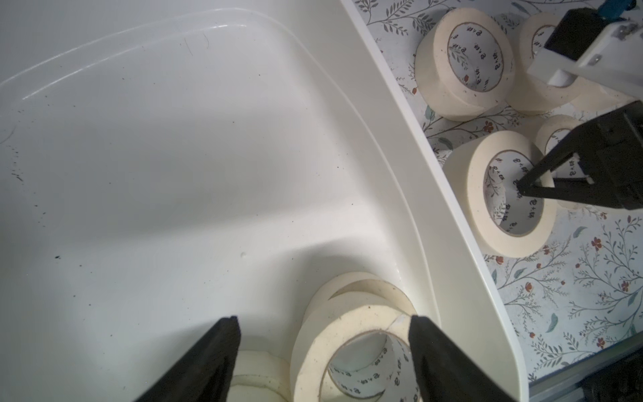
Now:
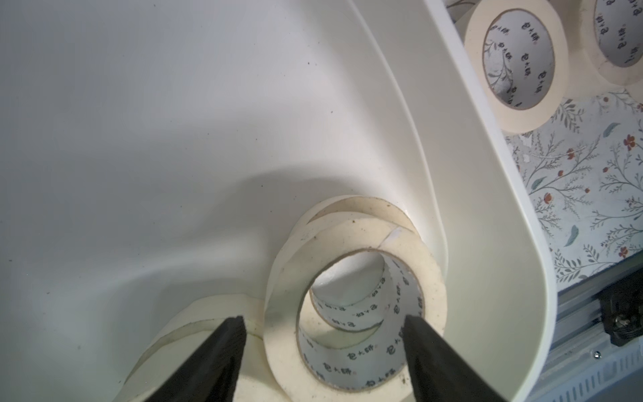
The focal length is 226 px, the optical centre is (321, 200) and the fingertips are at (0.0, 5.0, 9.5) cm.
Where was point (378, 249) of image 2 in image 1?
[386, 331]
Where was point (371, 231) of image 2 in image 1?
[382, 316]
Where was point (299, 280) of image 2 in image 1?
[326, 352]
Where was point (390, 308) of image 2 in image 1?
[391, 379]
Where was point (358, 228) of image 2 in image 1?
[372, 313]
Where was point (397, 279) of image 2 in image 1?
[398, 354]
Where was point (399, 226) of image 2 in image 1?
[403, 313]
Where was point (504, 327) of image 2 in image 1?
out of view
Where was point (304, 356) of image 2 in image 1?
out of view
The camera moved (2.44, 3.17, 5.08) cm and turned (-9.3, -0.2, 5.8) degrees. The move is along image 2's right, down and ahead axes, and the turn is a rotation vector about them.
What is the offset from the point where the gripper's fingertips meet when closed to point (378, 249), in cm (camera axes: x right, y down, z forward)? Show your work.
Match in image 1: (386, 331)
Lens distortion: small, but non-square pixels can throw off triangulation
Estimated depth ~ 13.2 cm
Right of the camera ~ 3.4 cm
Down from the camera ~ 2.7 cm
From the fingertips = (right, down, depth) - fingertips = (3.4, 2.7, 13.2) - (0.0, 5.0, 9.5) = (3.4, -2.3, 3.7) cm
If I closed now, would that point be between the fingertips? no
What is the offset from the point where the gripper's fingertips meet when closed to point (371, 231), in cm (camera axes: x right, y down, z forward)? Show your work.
Match in image 1: (382, 316)
Lens distortion: small, but non-square pixels can throw off triangulation
Estimated depth ~ 13.0 cm
Right of the camera = (x - centre x) * depth / focal length = (371 - 321) * 13.0 / 226 = 2.9 cm
Down from the camera = (y - centre y) * depth / focal length = (231 - 200) * 13.0 / 226 = 1.8 cm
From the fingertips = (right, down, depth) - fingertips = (2.9, 1.8, 13.0) - (0.0, 5.0, 9.5) = (2.9, -3.2, 3.5) cm
If I closed now, would that point be between the fingertips? no
